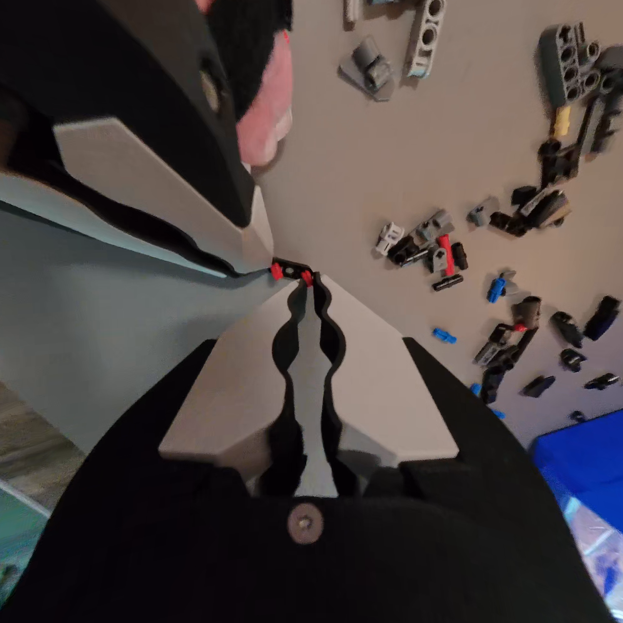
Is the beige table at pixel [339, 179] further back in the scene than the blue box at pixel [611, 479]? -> No
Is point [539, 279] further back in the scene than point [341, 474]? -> No
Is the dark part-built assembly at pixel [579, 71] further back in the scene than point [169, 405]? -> Yes
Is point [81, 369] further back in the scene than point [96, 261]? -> Yes
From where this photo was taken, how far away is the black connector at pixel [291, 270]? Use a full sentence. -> The camera is separated from the black connector at pixel [291, 270] by 0.156 metres.
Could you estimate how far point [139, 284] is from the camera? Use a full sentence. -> By my estimate, point [139, 284] is 0.147 metres from the camera.
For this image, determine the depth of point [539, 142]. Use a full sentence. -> From the viewpoint of this photo, point [539, 142] is 0.149 metres away.
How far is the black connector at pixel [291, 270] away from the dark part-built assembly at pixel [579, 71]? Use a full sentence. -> The black connector at pixel [291, 270] and the dark part-built assembly at pixel [579, 71] are 0.147 metres apart.
